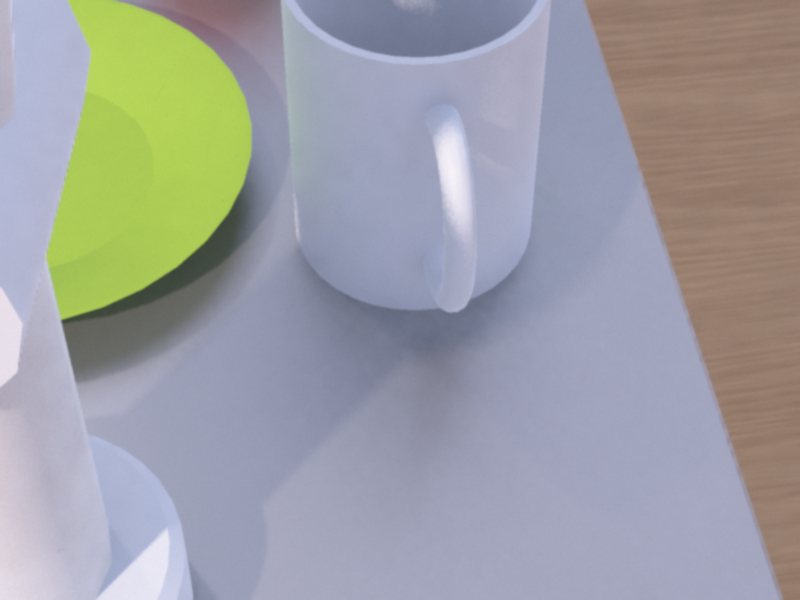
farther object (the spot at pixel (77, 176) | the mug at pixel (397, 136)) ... The spot at pixel (77, 176)
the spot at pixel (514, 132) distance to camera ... 54.8 cm
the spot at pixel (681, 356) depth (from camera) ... 58.1 cm
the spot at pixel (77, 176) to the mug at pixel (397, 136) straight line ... 15.2 cm
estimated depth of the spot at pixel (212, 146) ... 62.4 cm
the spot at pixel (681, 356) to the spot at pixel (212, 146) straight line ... 18.4 cm
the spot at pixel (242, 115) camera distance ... 62.8 cm
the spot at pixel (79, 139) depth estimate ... 64.0 cm
